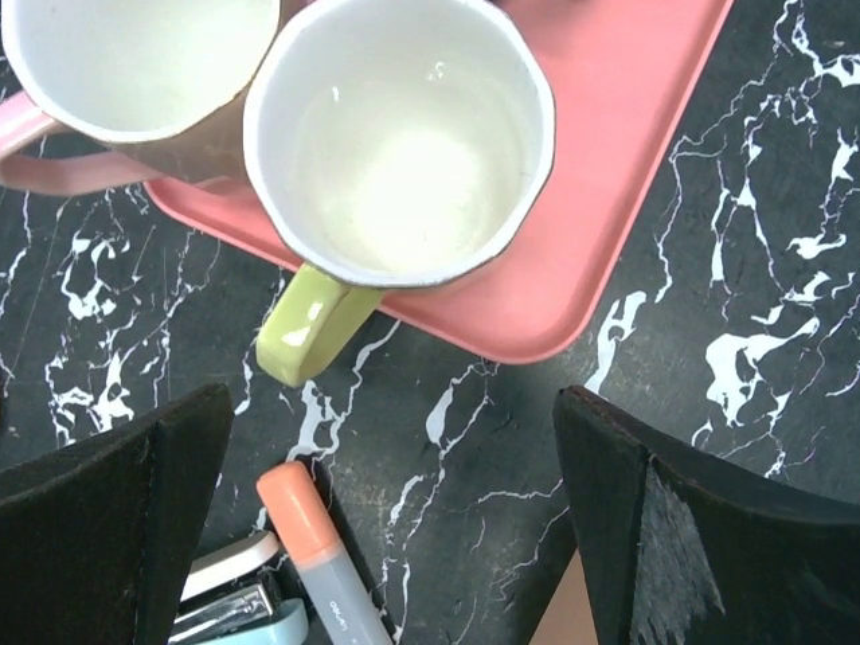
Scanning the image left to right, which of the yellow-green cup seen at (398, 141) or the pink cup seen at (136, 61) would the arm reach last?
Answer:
The yellow-green cup.
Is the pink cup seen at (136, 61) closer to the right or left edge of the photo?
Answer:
Left.
